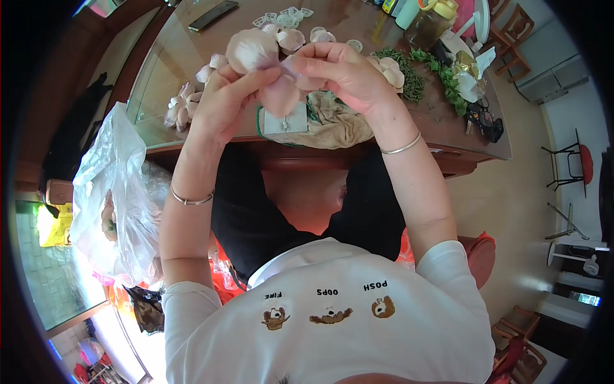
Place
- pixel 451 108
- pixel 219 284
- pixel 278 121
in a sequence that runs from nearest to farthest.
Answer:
pixel 278 121 < pixel 451 108 < pixel 219 284

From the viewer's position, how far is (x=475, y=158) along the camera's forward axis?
486 millimetres

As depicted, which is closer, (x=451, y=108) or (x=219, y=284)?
(x=451, y=108)

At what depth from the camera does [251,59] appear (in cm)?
15.9

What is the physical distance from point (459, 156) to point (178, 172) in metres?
0.694

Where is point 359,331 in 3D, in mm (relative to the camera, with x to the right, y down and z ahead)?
(44, 135, 160)

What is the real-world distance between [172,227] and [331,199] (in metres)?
0.695

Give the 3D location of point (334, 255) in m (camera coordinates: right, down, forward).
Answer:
(0.033, 0.102, 0.329)

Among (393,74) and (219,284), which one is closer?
(393,74)

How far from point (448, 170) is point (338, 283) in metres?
0.700

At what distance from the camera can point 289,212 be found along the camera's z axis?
0.899 meters

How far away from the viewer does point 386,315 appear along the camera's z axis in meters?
0.179

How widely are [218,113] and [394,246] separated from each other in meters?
0.468

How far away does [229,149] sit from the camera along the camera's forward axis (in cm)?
38.9

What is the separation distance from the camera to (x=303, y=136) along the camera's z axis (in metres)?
0.358

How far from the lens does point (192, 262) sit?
253mm

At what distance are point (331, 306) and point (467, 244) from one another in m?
0.733

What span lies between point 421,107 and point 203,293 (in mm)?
548

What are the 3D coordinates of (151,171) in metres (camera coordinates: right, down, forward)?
(-0.444, -0.068, 0.390)

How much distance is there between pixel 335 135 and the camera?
1.170ft

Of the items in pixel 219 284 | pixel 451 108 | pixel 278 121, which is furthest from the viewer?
pixel 219 284

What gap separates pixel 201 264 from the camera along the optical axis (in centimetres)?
26.4

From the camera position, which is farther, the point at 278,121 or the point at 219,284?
the point at 219,284
